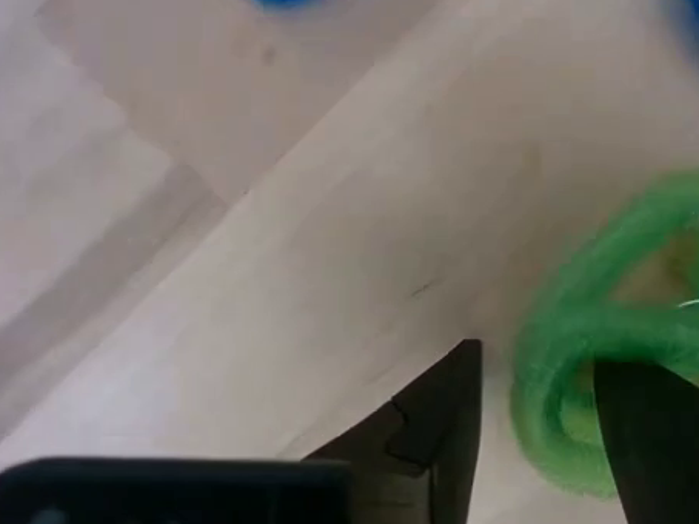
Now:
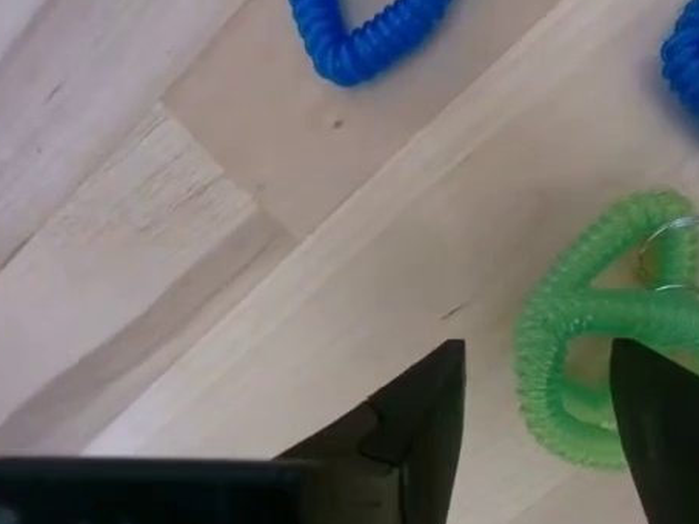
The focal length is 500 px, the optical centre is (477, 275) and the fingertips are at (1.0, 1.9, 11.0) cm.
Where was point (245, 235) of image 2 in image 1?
[165, 193]
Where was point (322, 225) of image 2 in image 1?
[258, 184]
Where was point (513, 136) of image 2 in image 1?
[493, 74]
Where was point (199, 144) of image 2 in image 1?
[91, 78]
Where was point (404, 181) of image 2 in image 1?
[356, 129]
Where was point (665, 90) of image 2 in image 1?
[688, 10]
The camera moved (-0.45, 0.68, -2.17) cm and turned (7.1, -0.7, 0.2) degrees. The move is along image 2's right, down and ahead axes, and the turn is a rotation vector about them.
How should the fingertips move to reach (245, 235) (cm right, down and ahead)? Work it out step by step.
Same point in image 1: (165, 193)
Lens distortion: small
Without the rotation = (165, 193) rotated by (-7.1, 0.7, -0.2) degrees = (177, 257)
Parallax in x = 177 − 245 = -68 px
Pixels from centre = 177 − 477 = -300 px
Depth = (focal length × move right − pixels from centre × move ahead) / parallax = (500 × (-0.45) − (-300) × (-2.17)) / (-68) = (-225 − 651) / (-68) = -876 / (-68) = 12.9 cm
Right of the camera = (x − centre x) × depth / focal length = (245 − 477) × 12.9 / 500 = -6.0 cm
Down from the camera = (y − centre y) × depth / focal length = (235 − 275) × 12.9 / 500 = -1.0 cm
Offset = (right, down, depth) − fingertips = (-6.0, -1.0, 12.9) − (1.0, 1.9, 11.0) = (-7.0, -2.9, 1.9) cm
If I closed now, would that point be between the fingertips? no
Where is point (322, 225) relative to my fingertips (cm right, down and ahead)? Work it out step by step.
Same point in image 1: (258, 184)
Lens distortion: small
Without the rotation = (258, 184) rotated by (-7.1, 0.7, -0.2) degrees = (268, 248)
Parallax in x = 268 − 322 = -54 px
Pixels from centre = 268 − 477 = -209 px
Depth = (focal length × move right − pixels from centre × move ahead) / parallax = (500 × (-0.45) − (-209) × (-2.17)) / (-54) = (-225 − 453.53) / (-54) = -678.53 / (-54) = 12.6 cm
Right of the camera = (x − centre x) × depth / focal length = (322 − 477) × 12.6 / 500 = -3.9 cm
Down from the camera = (y − centre y) × depth / focal length = (225 − 275) × 12.6 / 500 = -1.3 cm
Offset = (right, down, depth) − fingertips = (-3.9, -1.3, 12.6) − (1.0, 1.9, 11.0) = (-4.9, -3.2, 1.6) cm
If I closed now, would that point be between the fingertips? no
